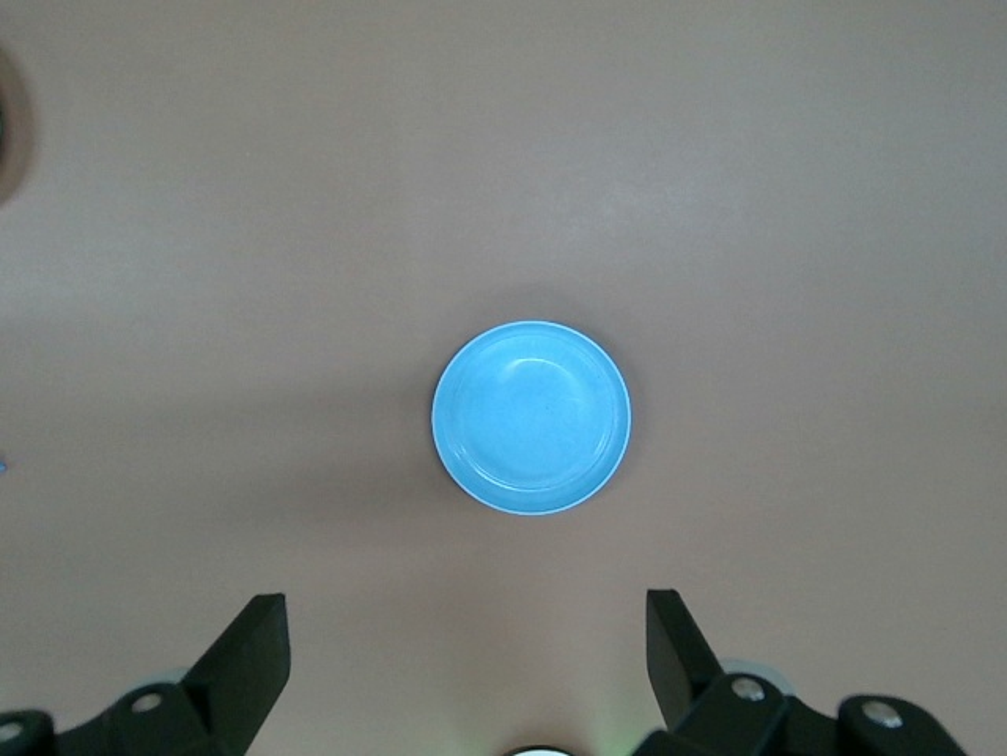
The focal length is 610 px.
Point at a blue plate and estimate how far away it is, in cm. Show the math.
Pixel: (531, 418)
Edges: (431, 418), (631, 418)
Span in the image = 631 − 431 = 200 px
Actual span ≈ 19.9 cm
Distance from the camera = focal length × actual span / span in the image = 610 × 19.9 / 200 = 60.7 cm
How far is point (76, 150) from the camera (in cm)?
59.7
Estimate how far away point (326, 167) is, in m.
0.594
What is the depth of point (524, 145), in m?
0.585
